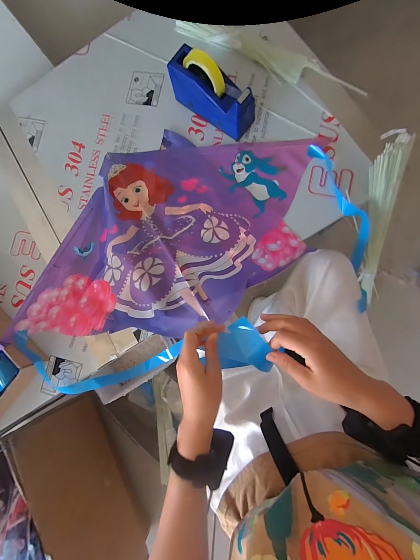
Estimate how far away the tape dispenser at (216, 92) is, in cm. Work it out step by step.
Edges: (170, 60), (252, 124)
Physical size: about 23.9 cm
Size in pixels = sqrt((252 - 170)^2 + (124 - 60)^2) = 104 px
Focal length: about 240 px
Distance = focal length * physical size / size in pixels = 240 * 23.9 / 104 = 55.2 cm
